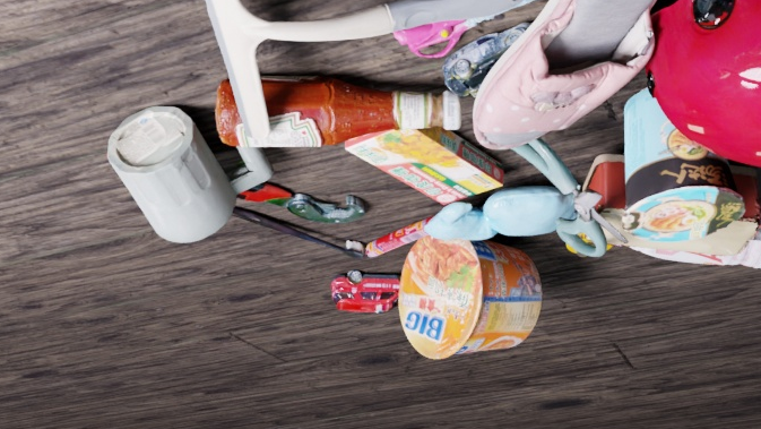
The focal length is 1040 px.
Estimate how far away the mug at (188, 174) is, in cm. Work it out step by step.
Endpoints: (122, 120), (227, 222)
True size ≈ 13.3 cm
Apparent size = √((227 − 122)² + (222 − 120)²) = 146 px
Distance = focal length × true size / apparent size = 1040 × 13.3 / 146 = 94.7 cm
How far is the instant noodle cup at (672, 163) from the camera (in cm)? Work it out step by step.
Endpoints: (648, 90), (649, 242)
True size ≈ 13.7 cm
Apparent size = √((649 − 648)² + (242 − 90)²) = 152 px
Distance = focal length × true size / apparent size = 1040 × 13.7 / 152 = 93.7 cm
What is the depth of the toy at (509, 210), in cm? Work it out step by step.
Endpoints: (425, 225), (574, 213)
True size ≈ 15.9 cm
Apparent size = √((574 − 425)² + (225 − 213)²) = 149 px
Distance = focal length × true size / apparent size = 1040 × 15.9 / 149 = 111.0 cm
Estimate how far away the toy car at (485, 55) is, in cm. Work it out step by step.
Endpoints: (523, 22), (463, 96)
True size ≈ 7.9 cm
Apparent size = √((523 − 463)² + (96 − 22)²) = 95 px
Distance = focal length × true size / apparent size = 1040 × 7.9 / 95 = 86.5 cm
